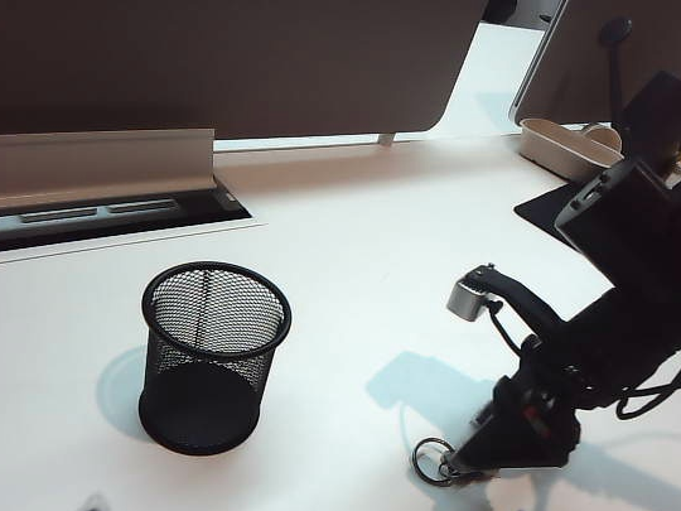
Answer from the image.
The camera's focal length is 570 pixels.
Width across the basket seen at [212, 356], please. Reply in plain English.
Answer: Just about 7.7 cm.
I need the length of the basket seen at [212, 356]. Reply in plain English.
Answer: 12.9 cm, roughly.
Judging from the image, how far is the keys seen at [434, 461] from the basket seen at [212, 356]? Reply in plain English.
Answer: The distance is about 19.8 cm.
How far from the camera would you say the basket seen at [212, 356] is? Reply in plain English.
Answer: Estimated at 32.6 cm.
how far away is the keys seen at [434, 461] from the camera in this shot
Reply in plain English.
Answer: 43.4 cm.
